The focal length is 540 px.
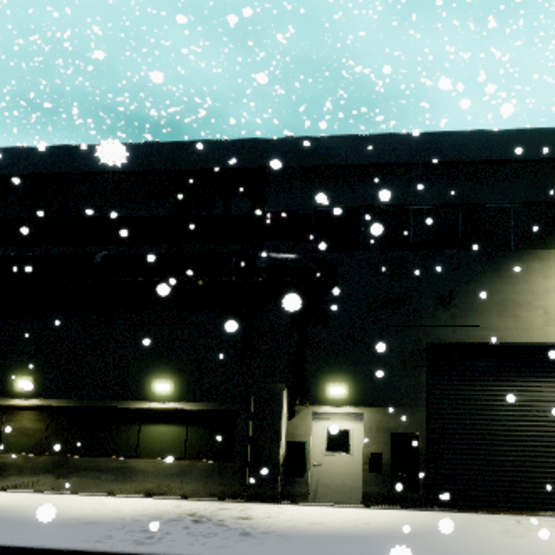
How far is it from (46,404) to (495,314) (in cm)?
1387

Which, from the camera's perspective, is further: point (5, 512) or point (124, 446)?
point (124, 446)

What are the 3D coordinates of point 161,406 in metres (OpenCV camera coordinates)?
(-3.27, 3.90, 16.68)

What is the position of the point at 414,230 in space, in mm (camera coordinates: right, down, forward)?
(4233, -1401, 15869)

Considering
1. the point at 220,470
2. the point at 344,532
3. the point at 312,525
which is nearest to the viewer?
the point at 344,532

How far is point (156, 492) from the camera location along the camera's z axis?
1605 cm

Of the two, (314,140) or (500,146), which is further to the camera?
(314,140)

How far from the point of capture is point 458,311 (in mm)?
14737

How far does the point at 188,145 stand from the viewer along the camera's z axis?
1844 centimetres

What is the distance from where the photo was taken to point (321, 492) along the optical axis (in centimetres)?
1469

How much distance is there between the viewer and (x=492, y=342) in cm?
1420

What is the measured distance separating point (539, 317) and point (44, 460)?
1518cm

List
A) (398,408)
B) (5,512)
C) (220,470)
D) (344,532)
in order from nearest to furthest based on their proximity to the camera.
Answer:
(344,532)
(5,512)
(398,408)
(220,470)

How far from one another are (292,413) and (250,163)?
7.89 m

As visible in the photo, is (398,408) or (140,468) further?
(140,468)

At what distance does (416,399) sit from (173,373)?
24.0ft

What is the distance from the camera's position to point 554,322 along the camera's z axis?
13.8m

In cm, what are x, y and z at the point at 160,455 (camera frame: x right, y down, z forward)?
(-330, 529, 1644)

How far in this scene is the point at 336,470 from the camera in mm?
14719

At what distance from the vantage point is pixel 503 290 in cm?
1450

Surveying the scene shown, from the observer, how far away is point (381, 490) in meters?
14.1

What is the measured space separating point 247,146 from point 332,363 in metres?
7.44

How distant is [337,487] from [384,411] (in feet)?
8.08
